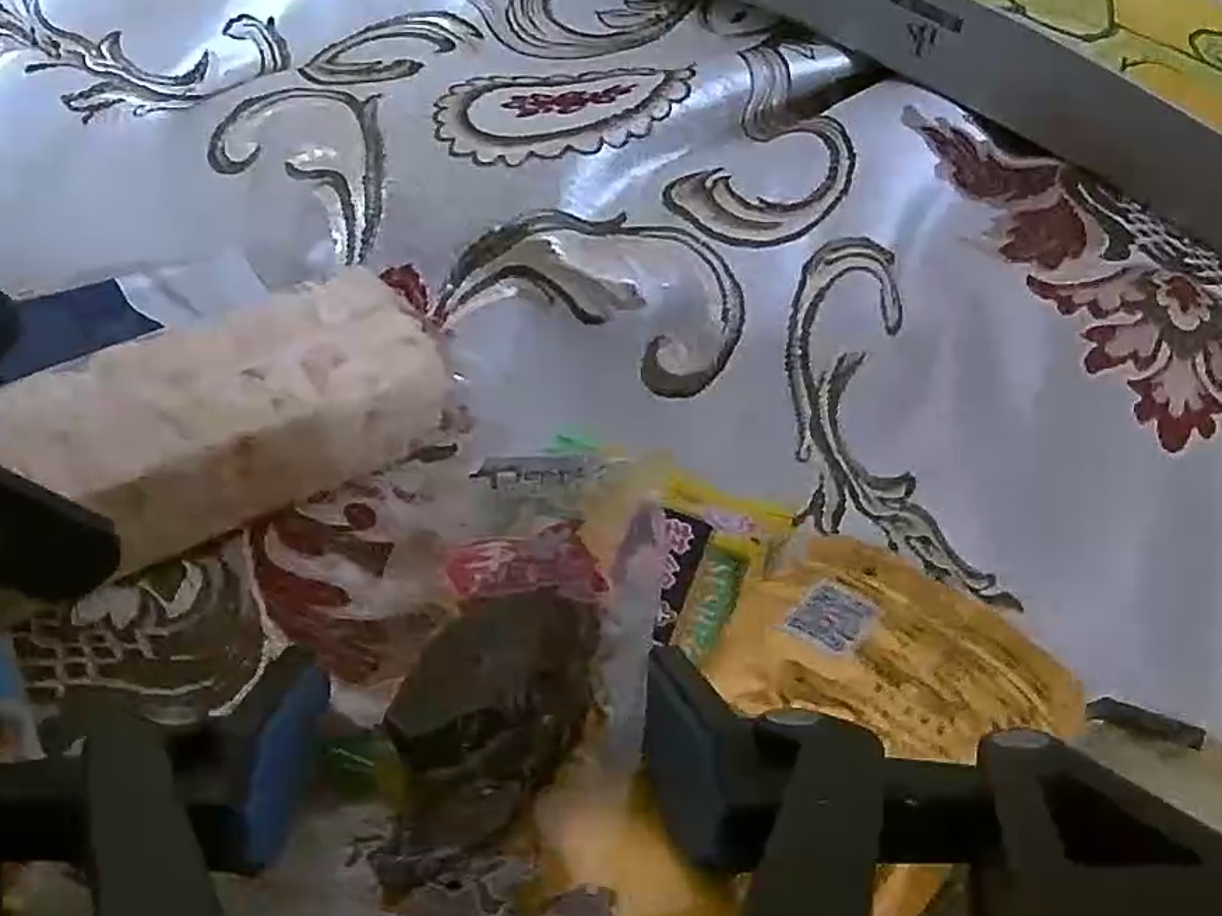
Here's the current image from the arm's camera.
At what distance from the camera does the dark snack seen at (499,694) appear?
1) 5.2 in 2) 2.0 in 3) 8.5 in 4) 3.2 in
1
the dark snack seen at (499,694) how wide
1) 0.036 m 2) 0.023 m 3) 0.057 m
2
